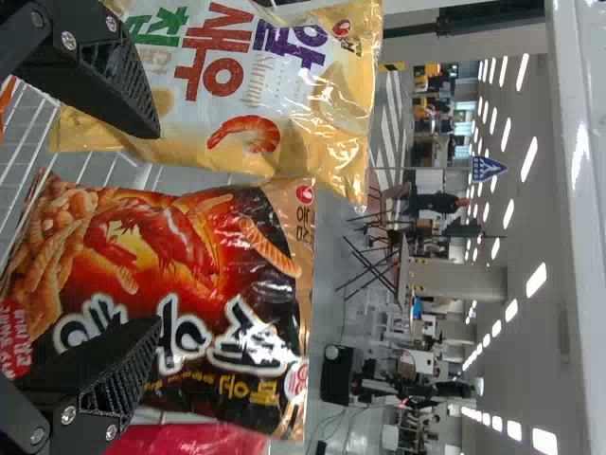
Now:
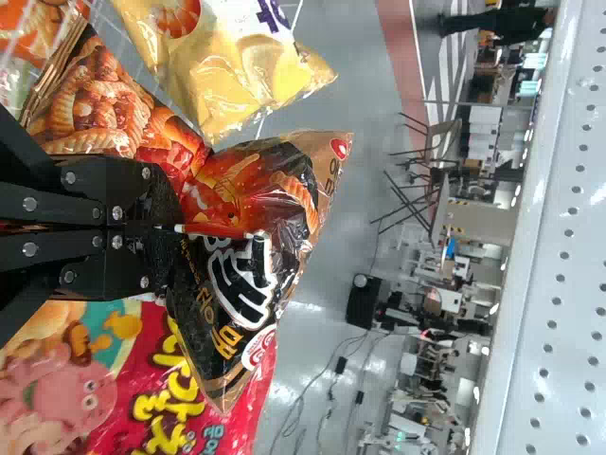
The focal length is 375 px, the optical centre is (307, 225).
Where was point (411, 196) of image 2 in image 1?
[372, 259]
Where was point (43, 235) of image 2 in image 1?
moved
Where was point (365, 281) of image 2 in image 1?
[337, 352]
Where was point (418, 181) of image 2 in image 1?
[377, 244]
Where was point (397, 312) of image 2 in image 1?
[373, 382]
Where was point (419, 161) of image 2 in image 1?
[376, 224]
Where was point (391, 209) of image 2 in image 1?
[354, 274]
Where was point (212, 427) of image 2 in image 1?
out of view
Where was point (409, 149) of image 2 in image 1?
[365, 214]
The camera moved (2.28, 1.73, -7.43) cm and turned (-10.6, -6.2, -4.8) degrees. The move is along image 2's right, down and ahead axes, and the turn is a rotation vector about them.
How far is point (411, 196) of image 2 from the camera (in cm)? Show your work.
In image 1: (372, 259)
Lens distortion: small
With the camera's turn undone = (372, 259) rotated by (10.6, 6.2, 4.8) degrees = (415, 197)
Parallax in x = 415 − 411 = 4 px, too small to triangulate
Estimated depth ≈ 528.1 cm
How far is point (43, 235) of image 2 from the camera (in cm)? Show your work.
In image 1: it moved, so can't triangulate
Estimated depth ≈ 9.9 cm
